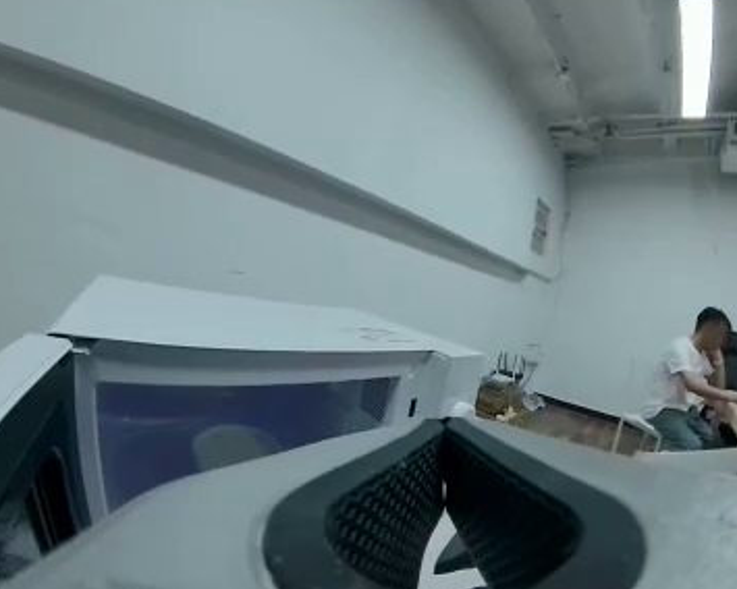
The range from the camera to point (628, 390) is 8.1 feet.
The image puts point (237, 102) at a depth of 3.4 feet.
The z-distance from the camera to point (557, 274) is 10.5 feet.
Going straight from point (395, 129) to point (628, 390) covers 10.8 feet.
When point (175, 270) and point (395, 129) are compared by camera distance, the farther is point (395, 129).
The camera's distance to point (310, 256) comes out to 4.9 feet.
